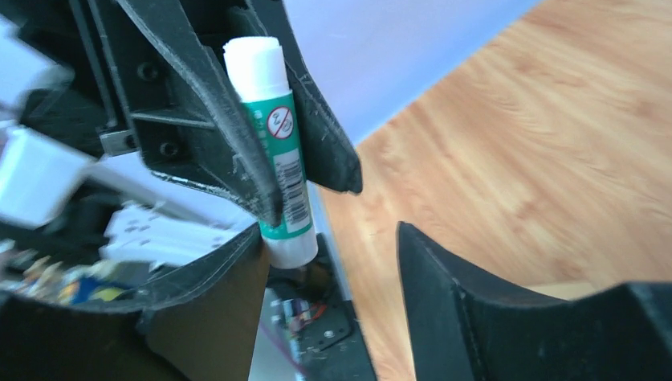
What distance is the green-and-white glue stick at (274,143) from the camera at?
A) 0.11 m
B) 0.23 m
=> A
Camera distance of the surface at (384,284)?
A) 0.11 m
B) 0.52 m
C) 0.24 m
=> B
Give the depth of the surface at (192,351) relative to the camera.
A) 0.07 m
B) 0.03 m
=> A
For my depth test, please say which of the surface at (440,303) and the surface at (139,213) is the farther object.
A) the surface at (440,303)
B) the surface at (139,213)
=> B
